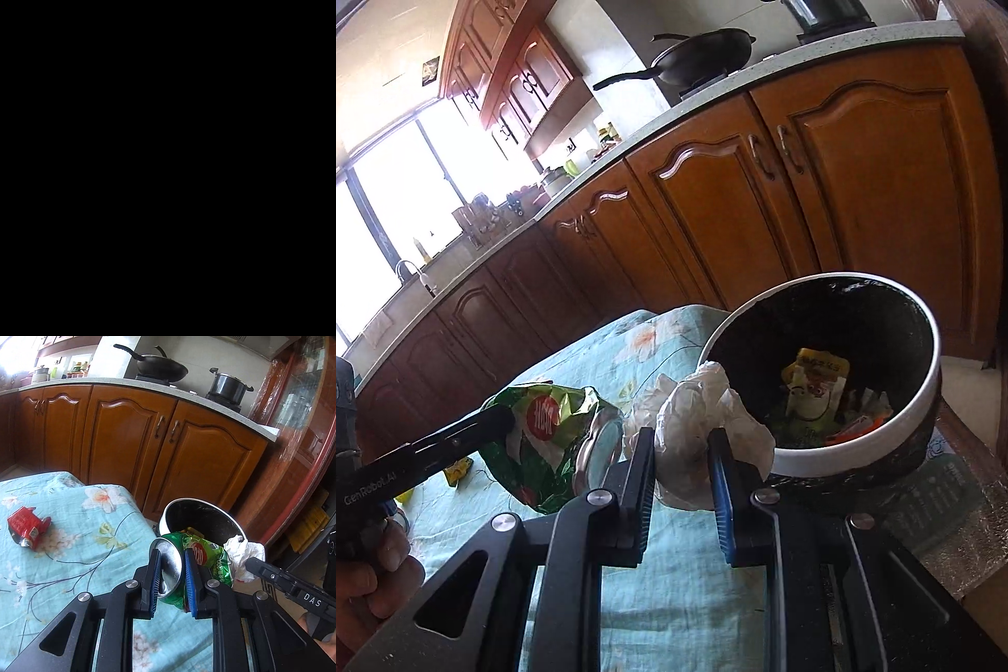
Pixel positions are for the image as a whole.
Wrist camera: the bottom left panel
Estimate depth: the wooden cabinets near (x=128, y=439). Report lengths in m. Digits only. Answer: 0.735
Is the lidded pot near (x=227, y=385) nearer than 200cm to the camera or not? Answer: Yes.
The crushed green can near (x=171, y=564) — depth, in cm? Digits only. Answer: 11.5
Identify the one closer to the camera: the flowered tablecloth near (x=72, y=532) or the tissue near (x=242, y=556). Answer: tissue
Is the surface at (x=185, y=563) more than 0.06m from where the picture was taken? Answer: Yes.
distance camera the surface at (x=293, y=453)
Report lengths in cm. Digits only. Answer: 50.0
